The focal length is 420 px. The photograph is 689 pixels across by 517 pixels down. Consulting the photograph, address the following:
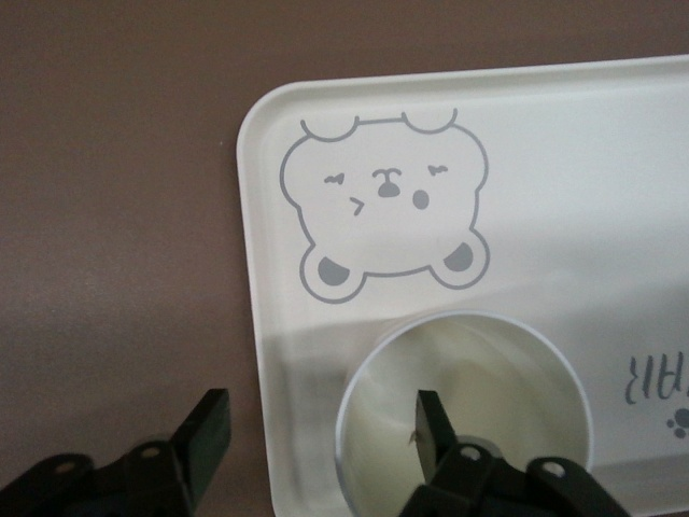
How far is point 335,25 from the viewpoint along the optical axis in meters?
0.209

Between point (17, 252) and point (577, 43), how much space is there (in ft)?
0.978

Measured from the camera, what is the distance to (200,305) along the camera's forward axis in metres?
0.200

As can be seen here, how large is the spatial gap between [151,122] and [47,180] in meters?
0.056

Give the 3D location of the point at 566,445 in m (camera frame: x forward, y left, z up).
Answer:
(0.155, -0.082, -0.068)

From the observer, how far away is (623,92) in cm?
21.4

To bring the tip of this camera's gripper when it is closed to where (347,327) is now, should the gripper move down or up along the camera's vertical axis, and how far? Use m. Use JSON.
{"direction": "up", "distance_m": 0.031}

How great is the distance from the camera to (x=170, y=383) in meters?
0.198

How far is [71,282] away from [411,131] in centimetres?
17.9

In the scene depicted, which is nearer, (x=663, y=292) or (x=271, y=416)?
(x=271, y=416)

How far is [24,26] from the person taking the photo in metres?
0.199

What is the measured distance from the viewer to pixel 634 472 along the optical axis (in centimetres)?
20.7

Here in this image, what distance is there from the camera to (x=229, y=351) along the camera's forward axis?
0.200 metres

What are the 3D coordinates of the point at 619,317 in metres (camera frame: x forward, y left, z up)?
(0.211, -0.138, -0.027)

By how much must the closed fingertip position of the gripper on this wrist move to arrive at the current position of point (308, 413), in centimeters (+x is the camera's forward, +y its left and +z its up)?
(3.4, 0.8, -0.9)

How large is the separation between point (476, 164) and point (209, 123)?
0.437 ft

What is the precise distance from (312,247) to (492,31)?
5.72 inches

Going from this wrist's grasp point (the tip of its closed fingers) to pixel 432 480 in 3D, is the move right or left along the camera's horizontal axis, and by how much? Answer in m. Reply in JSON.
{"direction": "right", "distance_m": 0.031}

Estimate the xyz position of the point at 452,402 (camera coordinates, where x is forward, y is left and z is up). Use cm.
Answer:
(19.8, -5.0, -6.6)

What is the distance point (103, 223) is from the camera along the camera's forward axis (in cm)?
19.8

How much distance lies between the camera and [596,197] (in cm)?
21.2

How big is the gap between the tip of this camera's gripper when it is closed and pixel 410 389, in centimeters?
5.4

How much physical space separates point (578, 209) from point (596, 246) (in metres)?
0.021

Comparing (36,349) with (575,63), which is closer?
(36,349)
